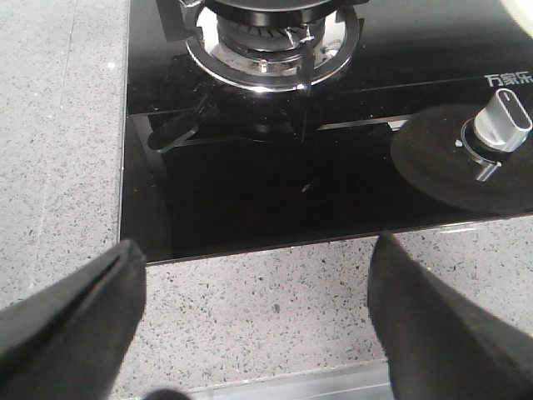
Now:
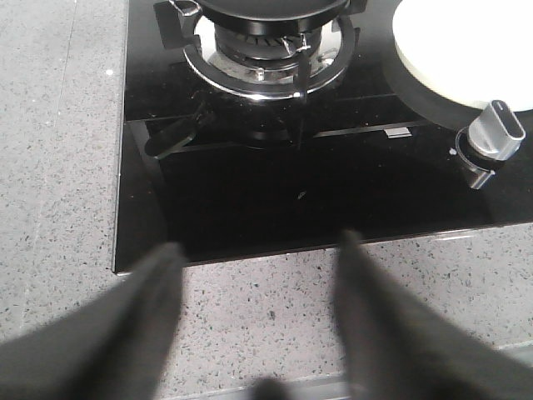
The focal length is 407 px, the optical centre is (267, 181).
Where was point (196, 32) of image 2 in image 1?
[198, 24]
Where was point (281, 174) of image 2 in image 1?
[284, 167]
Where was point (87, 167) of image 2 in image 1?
[89, 160]
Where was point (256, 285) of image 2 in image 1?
[261, 278]
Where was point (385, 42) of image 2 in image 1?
[390, 32]
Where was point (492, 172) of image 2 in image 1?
[498, 163]
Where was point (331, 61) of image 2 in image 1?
[335, 52]
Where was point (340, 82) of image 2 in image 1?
[344, 74]
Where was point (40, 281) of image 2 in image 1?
[44, 275]
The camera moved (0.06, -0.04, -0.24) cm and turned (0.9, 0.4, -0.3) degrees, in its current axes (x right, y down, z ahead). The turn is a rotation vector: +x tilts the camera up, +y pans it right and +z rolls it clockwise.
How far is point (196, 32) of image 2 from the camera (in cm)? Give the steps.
Same point in image 1: (198, 24)
Lens distortion: small
With the camera's turn undone = (198, 24) rotated by (-0.9, -0.4, 0.3) degrees = (196, 31)
Disparity in y = 31 − 32 = -1 px, too small to triangulate
Depth by eye ≈ 41.5 cm
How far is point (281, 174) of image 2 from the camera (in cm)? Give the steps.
Same point in image 1: (284, 167)
Lens distortion: small
With the camera's turn undone = (284, 167) rotated by (-0.9, -0.4, 0.3) degrees = (281, 173)
Disparity in y = 173 − 174 = -1 px, too small to triangulate
Depth by eye ≈ 34.1 cm
